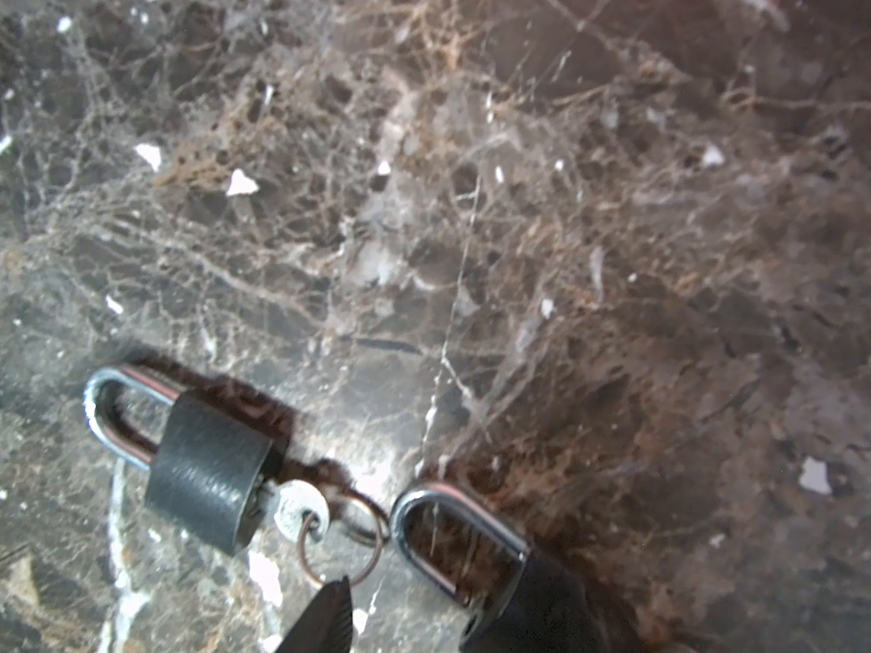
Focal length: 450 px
- Does a 69mm opening suffice to grasp the dark padlock seen at (212, 462) across its width? Answer in JSON.
- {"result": true}
- depth of the shackle seen at (441, 493)
Report lengths in millimeters. Answer in JSON.
- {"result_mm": 110}
- What depth does the camera see the small silver key seen at (301, 498) at in millimeters? Answer in JSON.
- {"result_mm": 113}
- From this vantage point, how far off is the dark padlock seen at (212, 462) in millimeters? Answer in JSON.
- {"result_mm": 112}
